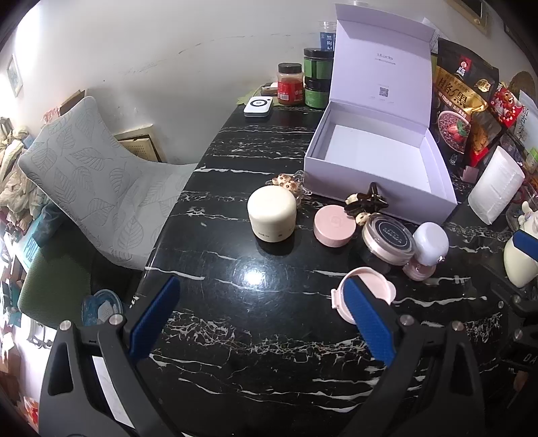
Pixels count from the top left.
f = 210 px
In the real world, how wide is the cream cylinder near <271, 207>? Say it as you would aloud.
Five centimetres.
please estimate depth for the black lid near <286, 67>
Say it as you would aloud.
Forty centimetres.
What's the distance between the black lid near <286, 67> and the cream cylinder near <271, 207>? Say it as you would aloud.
Thirty-nine centimetres.
